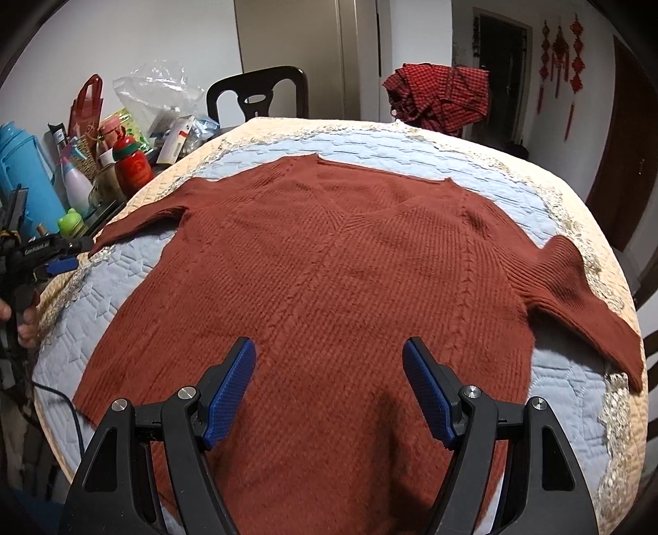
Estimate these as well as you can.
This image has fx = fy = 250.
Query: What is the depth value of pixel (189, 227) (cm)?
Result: ~22.8 centimetres.
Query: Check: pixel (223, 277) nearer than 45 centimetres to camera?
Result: Yes.
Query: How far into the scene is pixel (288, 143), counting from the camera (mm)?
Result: ~396 millimetres.
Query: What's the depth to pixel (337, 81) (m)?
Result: ~0.828 metres.
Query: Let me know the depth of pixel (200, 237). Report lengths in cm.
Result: ~21.9 centimetres.
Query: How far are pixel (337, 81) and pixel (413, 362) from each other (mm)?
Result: ~1121 millimetres.
